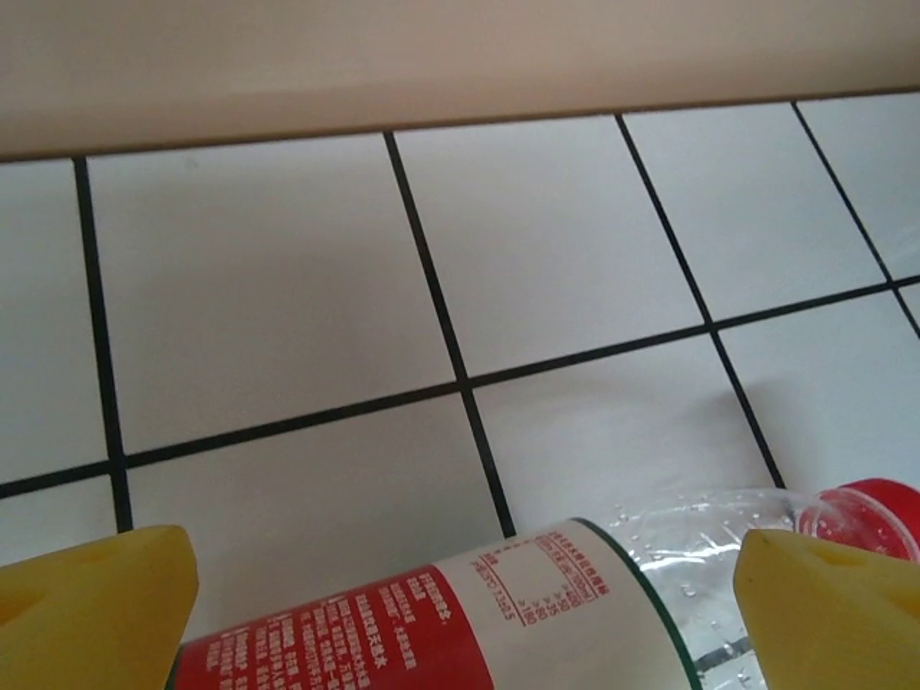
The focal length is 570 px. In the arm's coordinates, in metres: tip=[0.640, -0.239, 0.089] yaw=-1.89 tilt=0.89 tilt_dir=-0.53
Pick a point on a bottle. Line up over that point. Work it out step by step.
Bottle: pixel (431, 618)
Going straight down, the gripper lands at: (452, 558)
Offset right in the picture ~ -0.004 m
Offset up in the picture ~ -0.010 m
Picture right, in the arm's axes = (cos(yaw), sin(yaw)) = (cos(-1.89), sin(-1.89)) = (-0.314, -0.949)
Picture up, in the arm's axes = (-sin(yaw), cos(yaw)) = (0.949, -0.314)
Move = offset right * picture right + offset up * picture up = -0.004 * (-0.314, -0.949) + (-0.010) * (0.949, -0.314) = (-0.008, 0.007) m
New position = tip + move = (0.640, -0.239) + (-0.008, 0.007) = (0.632, -0.232) m
Distance to move = sqrt((-0.008)**2 + 0.007**2) = 0.011 m
Lined up before the move (within 0.02 m)? 0.011 < 0.02, so yes
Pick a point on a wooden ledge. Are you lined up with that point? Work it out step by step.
Wooden ledge: pixel (431, 72)
Going straight down, the gripper lands at: (452, 558)
Offset right in the picture ~ 0.001 m
Offset up in the picture ~ 0.159 m
Picture right, in the arm's axes = (cos(yaw), sin(yaw)) = (cos(-1.89), sin(-1.89)) = (-0.314, -0.949)
Picture up, in the arm's axes = (-sin(yaw), cos(yaw)) = (0.949, -0.314)
Move = offset right * picture right + offset up * picture up = 0.001 * (-0.314, -0.949) + 0.159 * (0.949, -0.314) = (0.151, -0.051) m
New position = tip + move = (0.640, -0.239) + (0.151, -0.051) = (0.791, -0.290) m
Distance to move = sqrt(0.151**2 + (-0.051)**2) = 0.159 m
Lined up (within 0.02 m)? 0.159 >= 0.02, so no
